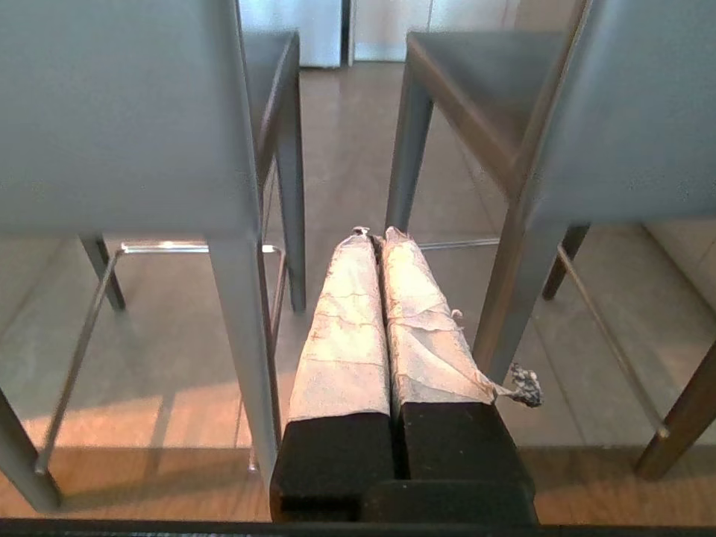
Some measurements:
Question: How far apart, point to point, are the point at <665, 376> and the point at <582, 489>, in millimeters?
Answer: Approx. 316mm

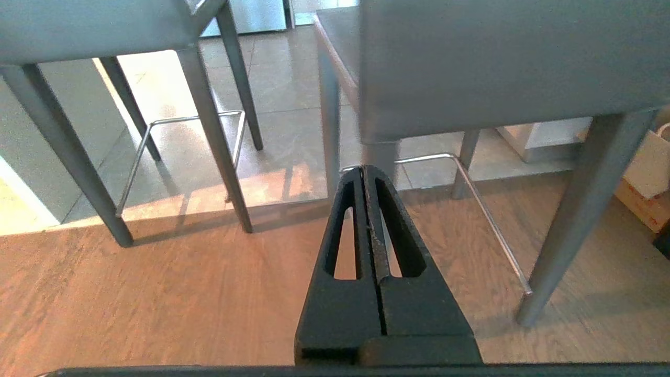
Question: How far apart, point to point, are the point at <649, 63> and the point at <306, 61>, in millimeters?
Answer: Approx. 1652mm

